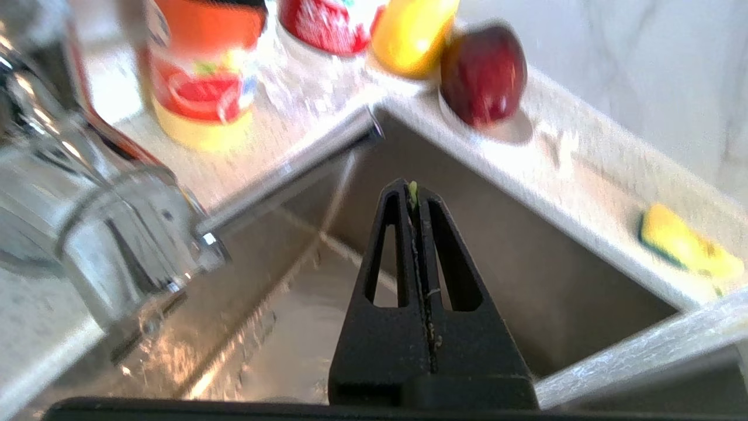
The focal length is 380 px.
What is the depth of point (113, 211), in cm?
12.3
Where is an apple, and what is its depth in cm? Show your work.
Location: (482, 73)
Edges: (463, 34), (505, 119)
Span in pixels = √((505 - 463)² + (119 - 34)²) = 95 px
Real span ≈ 9.0 cm
Depth = focal length × real span / span in pixels = 380 × 9.0 / 95 = 36.0 cm
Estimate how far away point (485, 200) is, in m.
0.386
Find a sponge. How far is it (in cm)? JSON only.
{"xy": [684, 245], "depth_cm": 36.0}
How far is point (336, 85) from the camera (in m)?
0.279
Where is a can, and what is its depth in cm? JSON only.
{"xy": [199, 76], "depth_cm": 20.3}
